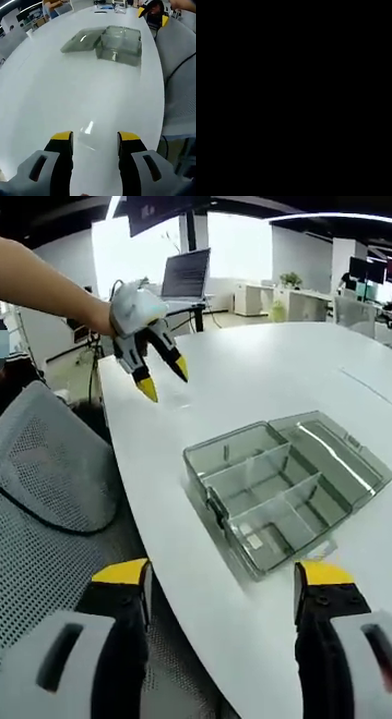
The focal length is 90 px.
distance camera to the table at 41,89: 20 cm
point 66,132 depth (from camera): 10 cm
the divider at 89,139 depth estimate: 15 cm
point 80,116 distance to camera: 17 cm
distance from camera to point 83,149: 14 cm
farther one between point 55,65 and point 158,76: point 55,65
